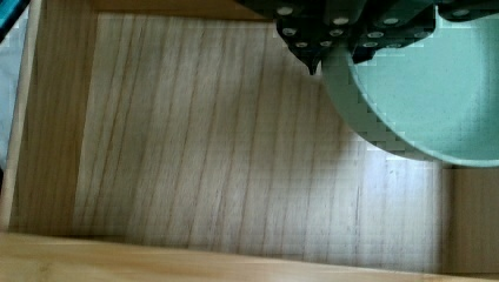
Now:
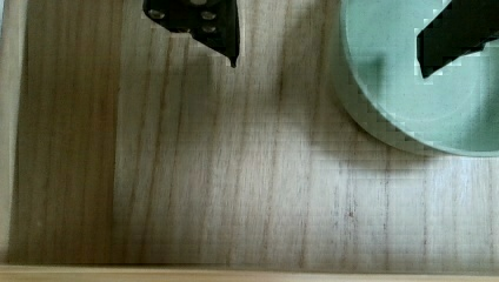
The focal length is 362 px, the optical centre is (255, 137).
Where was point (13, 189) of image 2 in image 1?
[11, 200]
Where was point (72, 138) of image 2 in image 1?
[47, 170]
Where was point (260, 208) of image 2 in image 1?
[163, 216]
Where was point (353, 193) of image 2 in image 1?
[222, 211]
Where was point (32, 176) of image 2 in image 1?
[22, 193]
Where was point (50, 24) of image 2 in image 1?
[37, 112]
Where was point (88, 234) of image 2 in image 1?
[54, 224]
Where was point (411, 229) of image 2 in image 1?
[254, 236]
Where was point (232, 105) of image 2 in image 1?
[153, 150]
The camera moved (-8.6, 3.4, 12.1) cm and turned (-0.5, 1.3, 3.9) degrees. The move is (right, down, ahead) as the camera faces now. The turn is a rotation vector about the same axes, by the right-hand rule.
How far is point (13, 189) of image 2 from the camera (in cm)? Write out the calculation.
Same point in image 1: (11, 200)
Lens distortion: small
Corrected for the turn = (11, 200) rotated by (0.5, -1.3, -3.9) degrees = (4, 215)
Disparity in y = 215 - 189 = 26 px
Pixels from centre = 215 - 137 = 78 px
Depth = (focal length · move down - pixels from centre · move ahead) / disparity = (362 · 3.4 - 78 · 12.1) / 26 = (1230.8 - 943.8) / 26 = 287 / 26 = 11.0 cm
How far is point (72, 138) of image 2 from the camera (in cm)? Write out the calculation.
Same point in image 1: (47, 170)
Lens distortion: small
Corrected for the turn = (47, 170) rotated by (0.5, -1.3, -3.9) degrees = (39, 182)
Disparity in y = 182 - 138 = 44 px
Pixels from centre = 182 - 137 = 45 px
Depth = (focal length · move down - pixels from centre · move ahead) / disparity = (362 · 3.4 - 45 · 12.1) / 44 = (1230.8 - 544.5) / 44 = 686.3 / 44 = 15.6 cm
